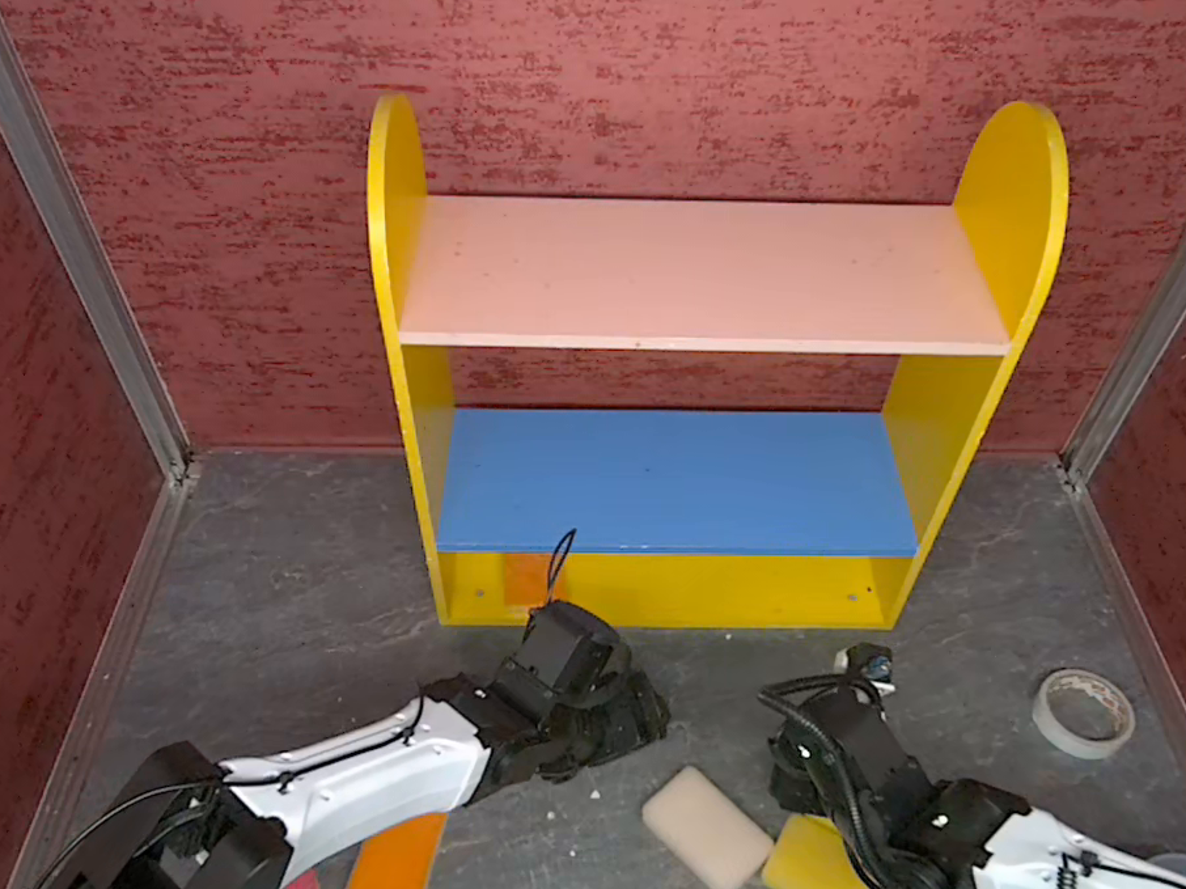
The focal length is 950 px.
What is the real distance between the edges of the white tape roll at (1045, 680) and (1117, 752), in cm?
9.4
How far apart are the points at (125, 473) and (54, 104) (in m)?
0.419
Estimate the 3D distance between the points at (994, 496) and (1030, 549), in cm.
8.7
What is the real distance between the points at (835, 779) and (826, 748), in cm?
2.5
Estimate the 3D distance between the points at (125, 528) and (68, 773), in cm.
30.7
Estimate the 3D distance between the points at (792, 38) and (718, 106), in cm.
8.7
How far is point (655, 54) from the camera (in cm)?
87.0
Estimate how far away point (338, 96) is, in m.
0.898
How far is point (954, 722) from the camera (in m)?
0.999
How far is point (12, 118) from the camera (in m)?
0.906
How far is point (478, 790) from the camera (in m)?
0.639
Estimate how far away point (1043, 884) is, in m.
0.553
